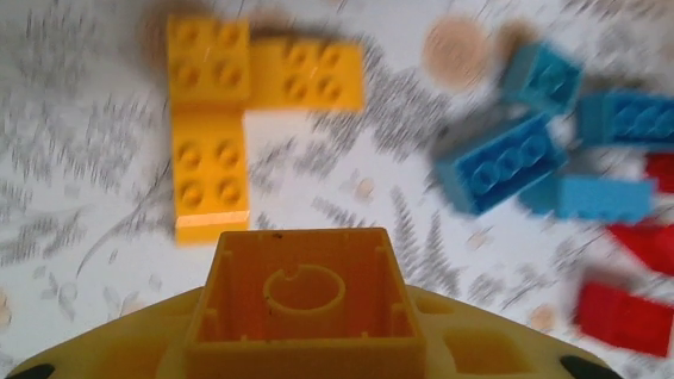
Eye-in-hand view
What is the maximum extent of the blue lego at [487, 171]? 65 millimetres
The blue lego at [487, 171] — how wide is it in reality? 34 millimetres
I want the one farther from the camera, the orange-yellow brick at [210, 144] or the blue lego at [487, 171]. the blue lego
